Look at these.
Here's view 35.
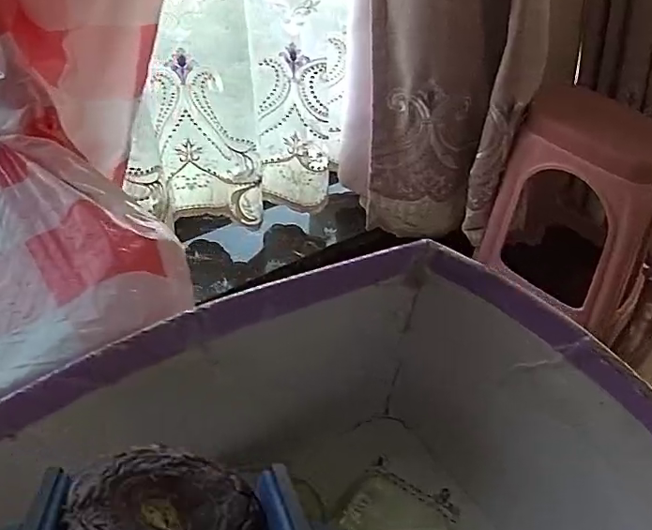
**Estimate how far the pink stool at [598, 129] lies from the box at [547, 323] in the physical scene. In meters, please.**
Approximately 0.855m

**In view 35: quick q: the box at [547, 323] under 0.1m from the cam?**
No

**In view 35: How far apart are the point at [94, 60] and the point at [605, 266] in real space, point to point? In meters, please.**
Approximately 0.904m

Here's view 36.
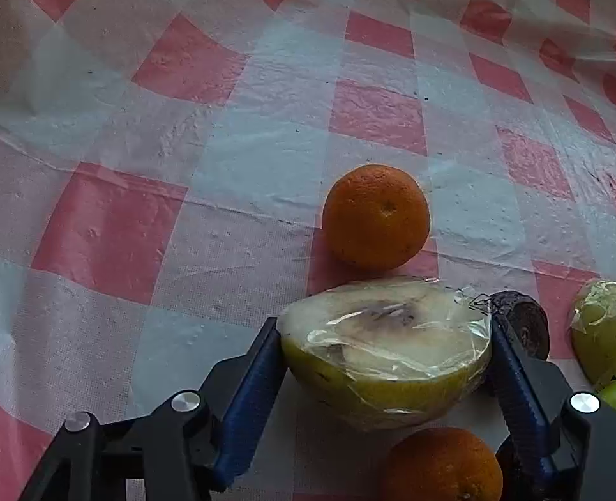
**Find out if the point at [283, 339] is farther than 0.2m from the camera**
No

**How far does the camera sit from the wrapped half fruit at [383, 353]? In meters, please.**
Approximately 0.094m

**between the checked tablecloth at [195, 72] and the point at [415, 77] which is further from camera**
The point at [415, 77]

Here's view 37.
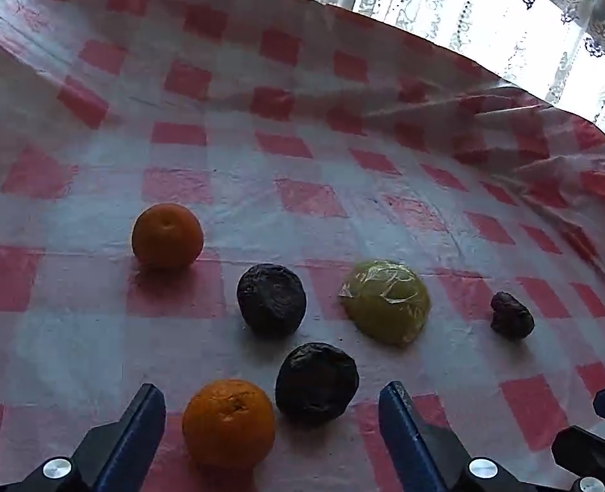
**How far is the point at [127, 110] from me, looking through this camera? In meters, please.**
Approximately 0.379m

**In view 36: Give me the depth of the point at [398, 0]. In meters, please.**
Approximately 0.310m

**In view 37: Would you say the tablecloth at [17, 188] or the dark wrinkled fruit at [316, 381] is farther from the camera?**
The tablecloth

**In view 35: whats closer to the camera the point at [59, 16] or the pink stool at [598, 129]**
The point at [59, 16]

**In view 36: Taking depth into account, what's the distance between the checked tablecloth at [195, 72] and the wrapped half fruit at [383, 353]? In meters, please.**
Approximately 0.186m

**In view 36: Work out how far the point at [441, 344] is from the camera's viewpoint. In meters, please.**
Approximately 0.096m

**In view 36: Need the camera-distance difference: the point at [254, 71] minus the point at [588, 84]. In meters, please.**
Approximately -0.142m

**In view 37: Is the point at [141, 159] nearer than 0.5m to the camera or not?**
Yes

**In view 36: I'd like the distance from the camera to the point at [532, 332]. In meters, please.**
Approximately 0.130m

